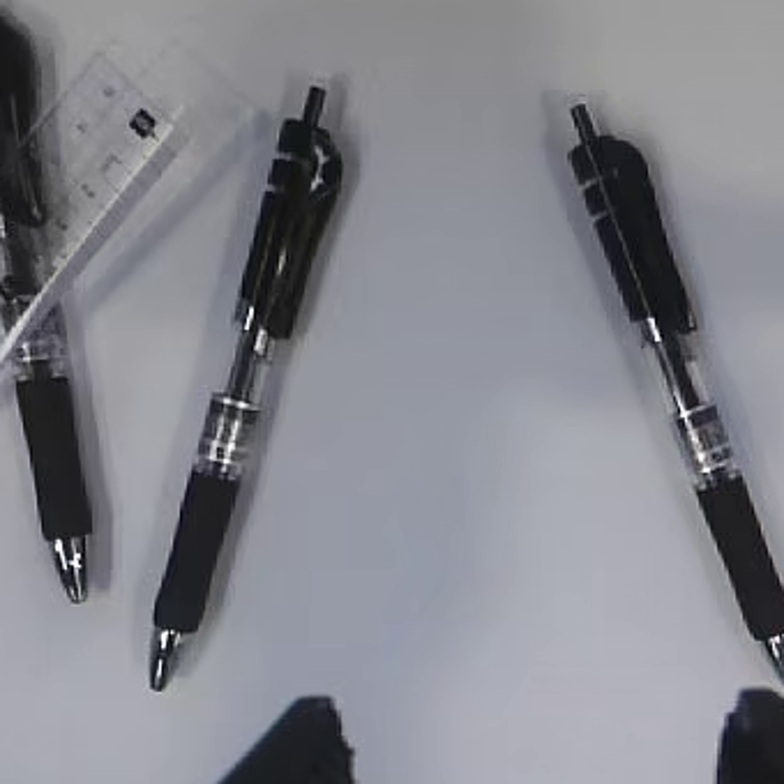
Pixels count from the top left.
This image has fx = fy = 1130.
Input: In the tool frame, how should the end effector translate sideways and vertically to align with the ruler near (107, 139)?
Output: Move 0.091 m left and 0.039 m up.
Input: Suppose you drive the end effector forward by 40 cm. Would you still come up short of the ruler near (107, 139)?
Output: no
